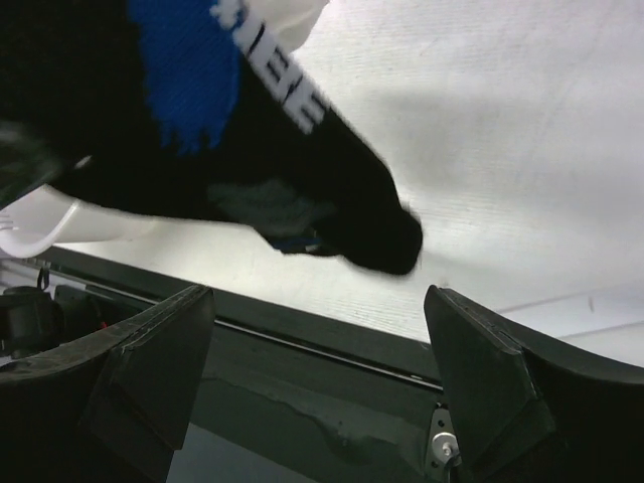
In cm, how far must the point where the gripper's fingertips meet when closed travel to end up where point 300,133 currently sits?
5.9

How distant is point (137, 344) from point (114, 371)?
1.0 centimetres

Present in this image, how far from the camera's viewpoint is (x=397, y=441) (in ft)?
1.288

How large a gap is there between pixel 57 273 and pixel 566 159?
0.738m

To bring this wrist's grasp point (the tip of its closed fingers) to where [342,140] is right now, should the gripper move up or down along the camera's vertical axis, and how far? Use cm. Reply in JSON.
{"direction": "up", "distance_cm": 5.1}

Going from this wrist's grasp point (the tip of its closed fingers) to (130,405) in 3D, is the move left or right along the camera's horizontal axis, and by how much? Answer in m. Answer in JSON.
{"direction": "left", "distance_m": 0.039}

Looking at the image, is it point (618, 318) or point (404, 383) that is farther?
point (404, 383)

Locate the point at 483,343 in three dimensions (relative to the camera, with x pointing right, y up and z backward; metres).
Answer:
(0.040, -0.026, -0.097)

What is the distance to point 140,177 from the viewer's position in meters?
0.110

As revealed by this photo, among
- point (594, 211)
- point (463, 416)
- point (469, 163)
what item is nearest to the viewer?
point (463, 416)

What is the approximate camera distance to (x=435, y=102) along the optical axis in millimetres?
396

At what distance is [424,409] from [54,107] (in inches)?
15.28

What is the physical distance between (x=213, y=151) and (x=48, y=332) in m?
0.527

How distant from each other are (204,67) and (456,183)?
327 millimetres

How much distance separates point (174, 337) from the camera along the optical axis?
11.1 centimetres

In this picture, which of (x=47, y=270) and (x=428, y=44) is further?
(x=47, y=270)

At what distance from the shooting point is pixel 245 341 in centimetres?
48.4

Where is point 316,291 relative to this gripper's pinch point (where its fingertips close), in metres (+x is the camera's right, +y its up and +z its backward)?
(-0.001, -0.038, -0.294)

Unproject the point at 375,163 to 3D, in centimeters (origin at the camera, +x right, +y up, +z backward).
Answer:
(2.0, 2.8, -14.4)

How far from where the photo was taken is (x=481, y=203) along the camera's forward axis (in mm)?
371

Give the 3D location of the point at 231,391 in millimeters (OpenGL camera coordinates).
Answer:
(-109, -188, -488)

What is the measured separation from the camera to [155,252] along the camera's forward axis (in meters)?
0.560

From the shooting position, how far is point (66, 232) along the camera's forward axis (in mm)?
437

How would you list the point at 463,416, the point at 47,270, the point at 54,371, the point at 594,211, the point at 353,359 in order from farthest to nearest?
the point at 47,270
the point at 353,359
the point at 594,211
the point at 463,416
the point at 54,371

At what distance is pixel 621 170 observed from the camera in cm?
32.4

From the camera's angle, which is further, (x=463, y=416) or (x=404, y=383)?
(x=404, y=383)

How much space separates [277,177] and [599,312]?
308 mm
